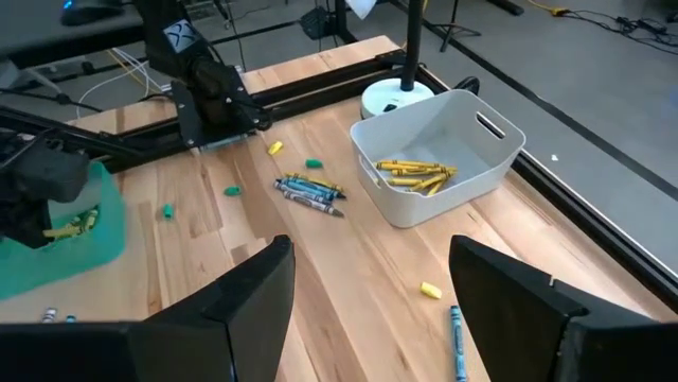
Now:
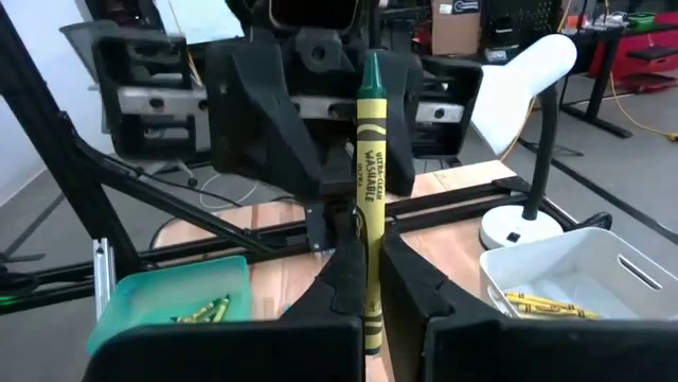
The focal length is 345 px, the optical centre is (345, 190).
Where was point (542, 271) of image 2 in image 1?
[414, 137]
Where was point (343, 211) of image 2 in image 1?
[214, 100]
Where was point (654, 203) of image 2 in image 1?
[534, 76]
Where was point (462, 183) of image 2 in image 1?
[346, 61]
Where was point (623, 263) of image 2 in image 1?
[479, 119]
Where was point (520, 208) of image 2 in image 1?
[398, 80]
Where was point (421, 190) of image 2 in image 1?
[305, 73]
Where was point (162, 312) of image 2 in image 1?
hidden
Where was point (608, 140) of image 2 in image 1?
[503, 18]
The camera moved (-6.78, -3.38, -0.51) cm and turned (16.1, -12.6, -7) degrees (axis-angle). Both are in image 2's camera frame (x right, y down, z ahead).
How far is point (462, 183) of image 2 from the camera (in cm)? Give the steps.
Same point in image 1: (346, 61)
Lens distortion: small
Corrected for the turn = (346, 61) rotated by (-16.1, 12.6, 7) degrees = (431, 167)
Parallax in x = 431 - 462 = -31 px
Pixels from centre = 431 - 345 = 86 px
Depth = (focal length * move right - pixels from centre * move ahead) / parallax = (345 * (-6.78) - 86 * (-0.51)) / (-31) = (-2339.1 - (-43.86)) / (-31) = -2295.24 / (-31) = 74.0 cm
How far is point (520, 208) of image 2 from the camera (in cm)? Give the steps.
Same point in image 1: (398, 80)
Lens distortion: small
Corrected for the turn = (398, 80) rotated by (-16.1, 12.6, 7) degrees = (483, 189)
Parallax in x = 483 - 520 = -37 px
Pixels from centre = 483 - 345 = 138 px
Depth = (focal length * move right - pixels from centre * move ahead) / parallax = (345 * (-6.78) - 138 * (-0.51)) / (-37) = (-2339.1 - (-70.38)) / (-37) = -2268.72 / (-37) = 61.3 cm
